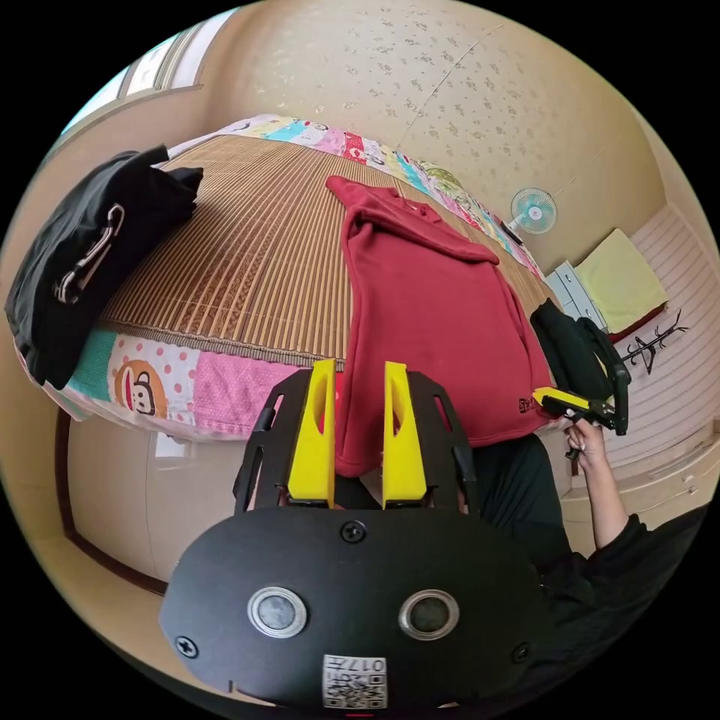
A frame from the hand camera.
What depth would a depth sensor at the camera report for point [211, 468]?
It's about 16 cm away.
